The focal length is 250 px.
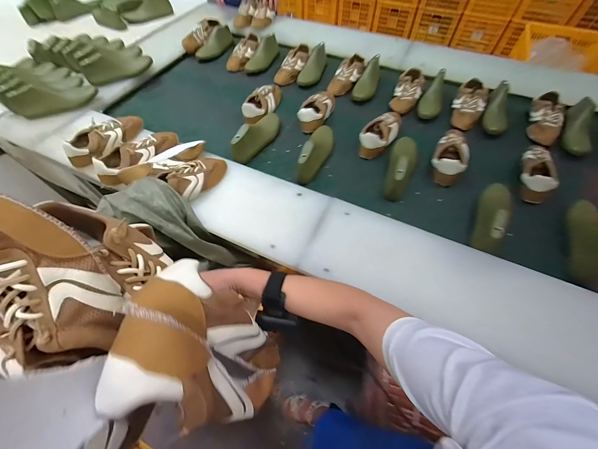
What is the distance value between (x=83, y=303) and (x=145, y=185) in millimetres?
444

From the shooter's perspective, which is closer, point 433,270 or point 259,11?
point 433,270

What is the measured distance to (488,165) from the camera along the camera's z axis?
0.91 m

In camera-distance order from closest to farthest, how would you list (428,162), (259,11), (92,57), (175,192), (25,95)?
(175,192) → (428,162) → (25,95) → (92,57) → (259,11)

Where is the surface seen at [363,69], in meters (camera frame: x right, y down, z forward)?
(0.278, -0.672, 1.089)

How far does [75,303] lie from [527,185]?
1110 millimetres

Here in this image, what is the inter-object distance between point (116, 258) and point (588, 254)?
1128 mm

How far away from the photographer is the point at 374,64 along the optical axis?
1100 mm

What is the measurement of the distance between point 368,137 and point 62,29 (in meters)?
1.84

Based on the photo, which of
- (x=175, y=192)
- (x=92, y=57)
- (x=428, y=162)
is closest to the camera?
(x=175, y=192)

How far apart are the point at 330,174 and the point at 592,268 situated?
818 mm

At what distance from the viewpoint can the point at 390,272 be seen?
2.531ft

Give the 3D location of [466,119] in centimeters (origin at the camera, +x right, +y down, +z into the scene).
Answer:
(64.5, -40.2, 96.8)

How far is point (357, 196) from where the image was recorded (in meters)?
0.79

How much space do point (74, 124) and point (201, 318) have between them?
3.502ft

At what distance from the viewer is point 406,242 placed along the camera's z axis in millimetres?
714

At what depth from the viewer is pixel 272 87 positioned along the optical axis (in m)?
1.02

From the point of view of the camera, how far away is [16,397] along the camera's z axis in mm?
185

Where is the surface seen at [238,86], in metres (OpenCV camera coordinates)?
(-0.270, -0.621, 1.130)

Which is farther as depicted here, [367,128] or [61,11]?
[61,11]

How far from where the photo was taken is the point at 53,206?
1.072 ft

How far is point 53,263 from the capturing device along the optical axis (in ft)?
0.90
